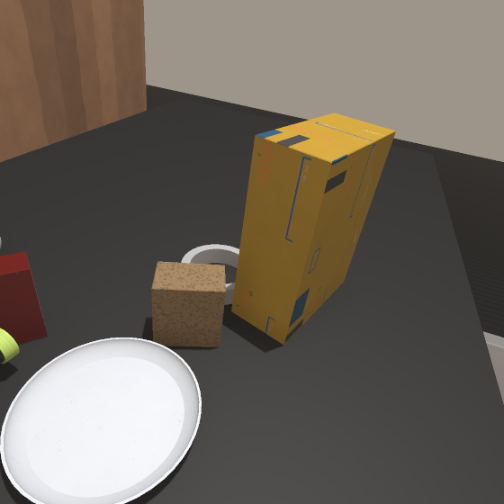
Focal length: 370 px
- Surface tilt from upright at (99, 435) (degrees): 90
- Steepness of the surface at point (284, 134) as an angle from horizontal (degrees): 0
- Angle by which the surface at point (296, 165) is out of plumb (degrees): 0
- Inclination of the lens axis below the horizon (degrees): 34
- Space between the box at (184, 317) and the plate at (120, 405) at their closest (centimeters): 0.8
